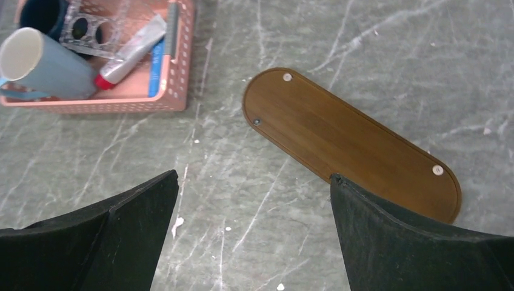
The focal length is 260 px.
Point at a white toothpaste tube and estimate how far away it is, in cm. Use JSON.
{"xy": [118, 66], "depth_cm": 44.0}
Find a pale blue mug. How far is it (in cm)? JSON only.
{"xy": [40, 66], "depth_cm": 36.8}
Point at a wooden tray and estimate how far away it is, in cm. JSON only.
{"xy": [325, 133], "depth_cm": 34.9}
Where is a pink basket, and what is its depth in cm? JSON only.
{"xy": [138, 102], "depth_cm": 36.4}
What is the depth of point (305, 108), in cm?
36.1
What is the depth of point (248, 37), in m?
0.427
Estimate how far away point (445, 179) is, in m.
0.309
